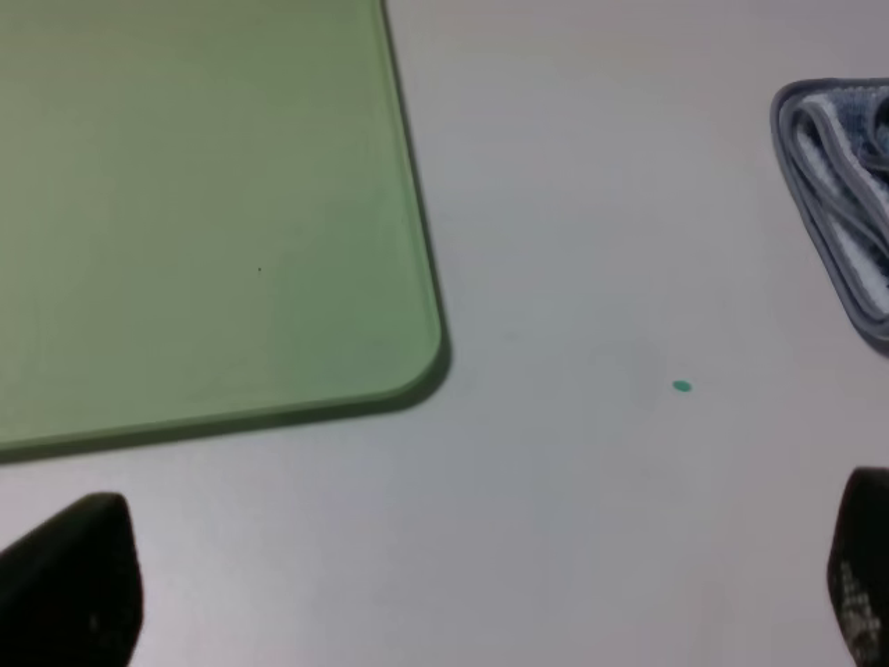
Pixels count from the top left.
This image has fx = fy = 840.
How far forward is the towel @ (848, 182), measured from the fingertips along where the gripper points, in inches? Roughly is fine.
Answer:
approximately 12 in
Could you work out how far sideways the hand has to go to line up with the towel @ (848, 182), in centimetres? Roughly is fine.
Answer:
19 cm to the right
